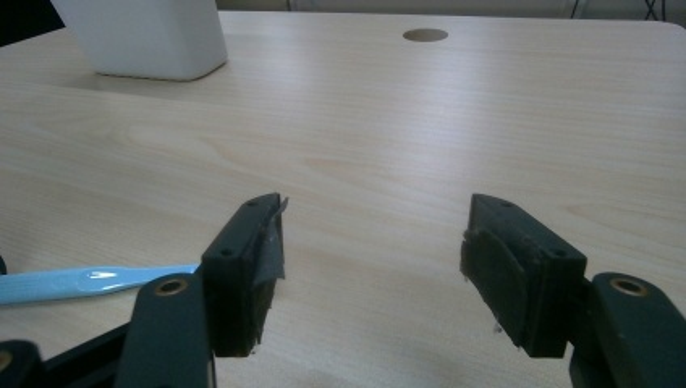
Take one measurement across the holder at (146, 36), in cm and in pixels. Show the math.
Physical span: about 13.9 cm
Edge pixels: (76, 40), (224, 40)
Apparent span = 224 - 76 = 148 px
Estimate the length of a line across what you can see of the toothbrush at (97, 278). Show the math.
Physical span: about 1.3 cm
Edge pixels: (97, 267), (99, 295)
Apparent span = sqrt((99 - 97)^2 + (295 - 267)^2) = 28 px
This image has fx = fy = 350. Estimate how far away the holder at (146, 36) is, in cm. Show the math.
Depth = focal length * physical span / apparent span = 350 * 13.9 / 148 = 32.9 cm
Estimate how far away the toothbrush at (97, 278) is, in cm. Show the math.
Depth = focal length * physical span / apparent span = 350 * 1.3 / 28 = 16.2 cm
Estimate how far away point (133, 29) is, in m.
0.31
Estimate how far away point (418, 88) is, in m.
0.29
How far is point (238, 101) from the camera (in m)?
0.29
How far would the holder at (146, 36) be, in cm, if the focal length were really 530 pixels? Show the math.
Depth = focal length * physical span / apparent span = 530 * 13.9 / 148 = 49.8 cm
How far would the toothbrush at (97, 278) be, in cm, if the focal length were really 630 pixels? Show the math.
Depth = focal length * physical span / apparent span = 630 * 1.3 / 28 = 29.2 cm
